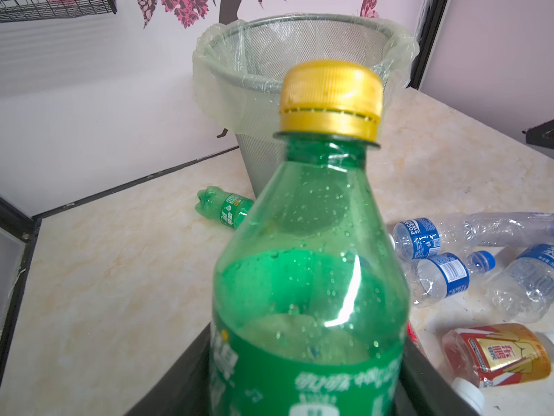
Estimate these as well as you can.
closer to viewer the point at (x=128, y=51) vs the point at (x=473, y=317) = The point at (x=473, y=317).
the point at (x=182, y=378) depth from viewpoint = 6.7 cm.
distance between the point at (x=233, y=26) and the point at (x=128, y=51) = 24.4 cm.
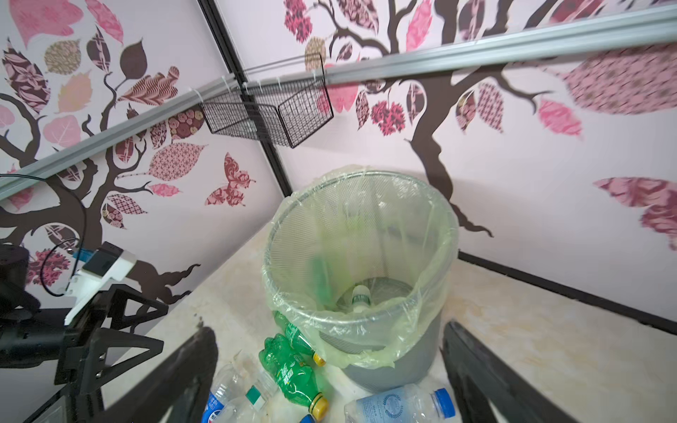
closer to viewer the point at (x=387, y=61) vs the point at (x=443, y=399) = The point at (x=443, y=399).
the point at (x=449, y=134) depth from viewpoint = 47.4 cm.
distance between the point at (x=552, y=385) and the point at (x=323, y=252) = 40.9 cm.
